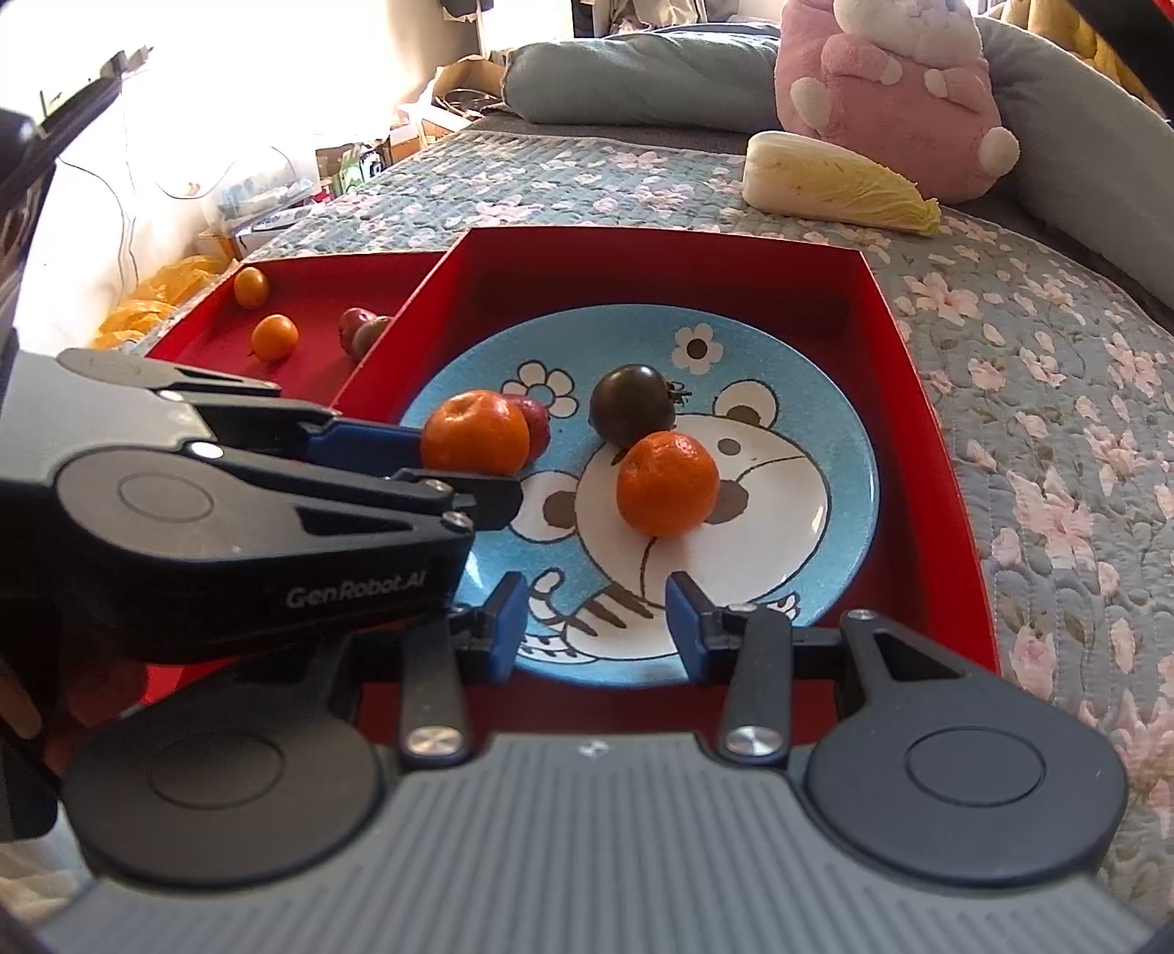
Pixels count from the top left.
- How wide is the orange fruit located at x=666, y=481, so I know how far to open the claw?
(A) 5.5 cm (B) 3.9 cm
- (B)
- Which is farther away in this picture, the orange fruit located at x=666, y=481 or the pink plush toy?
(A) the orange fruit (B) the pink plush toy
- (B)
